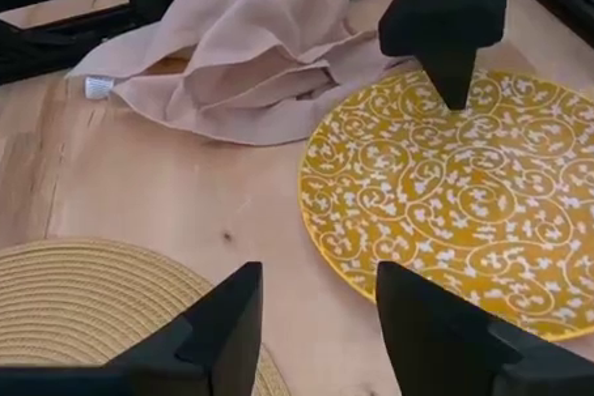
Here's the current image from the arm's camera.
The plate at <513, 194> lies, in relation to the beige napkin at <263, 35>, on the right side of it in the image.
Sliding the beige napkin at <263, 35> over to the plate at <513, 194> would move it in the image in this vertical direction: down.
